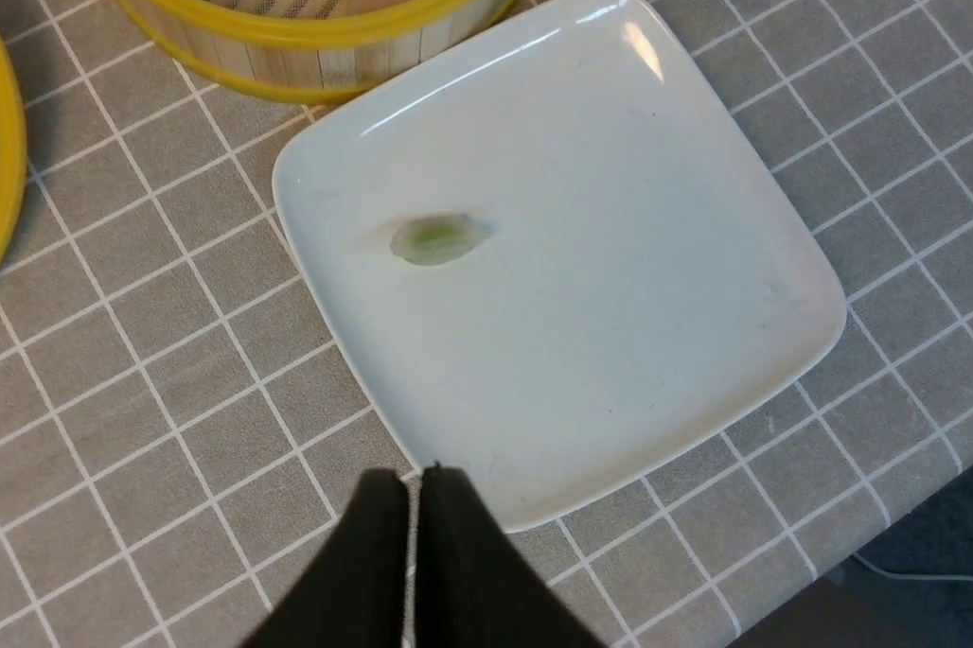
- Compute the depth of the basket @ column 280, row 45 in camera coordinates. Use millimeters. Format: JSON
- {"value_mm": 408}
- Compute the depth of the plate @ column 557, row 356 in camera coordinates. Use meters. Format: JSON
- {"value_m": 0.437}
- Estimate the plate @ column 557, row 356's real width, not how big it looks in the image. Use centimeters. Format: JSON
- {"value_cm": 23.7}
